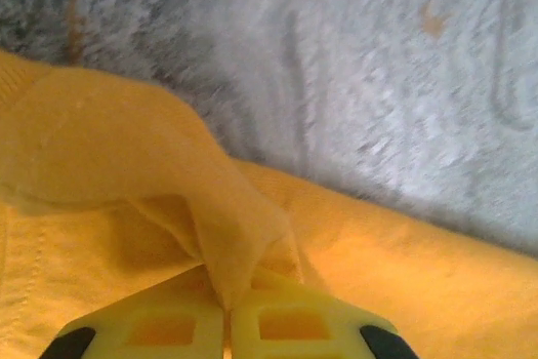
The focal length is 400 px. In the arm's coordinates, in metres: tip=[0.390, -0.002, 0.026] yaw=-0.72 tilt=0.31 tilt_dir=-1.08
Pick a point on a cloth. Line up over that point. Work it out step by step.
Cloth: at (65, 190)
Going straight down, the gripper lands at: (212, 252)
Gap right in the picture ≈ -0.029 m
Gap up in the picture ≈ 0.033 m
Picture right, in the arm's axes = (cos(yaw), sin(yaw)) = (cos(-0.72), sin(-0.72)) = (0.752, -0.659)
Picture up, in the arm's axes = (-sin(yaw), cos(yaw)) = (0.659, 0.752)
Move = gap right × picture right + gap up × picture up = -0.029 × (0.752, -0.659) + 0.033 × (0.659, 0.752) = (0.000, 0.044) m
New position = tip + move = (0.390, -0.002) + (0.000, 0.044) = (0.390, 0.042) m
Distance to move = √(0.000² + 0.044²) = 0.044 m
Already lined up (within 0.02 m)? 0.044 ≥ 0.02, so no
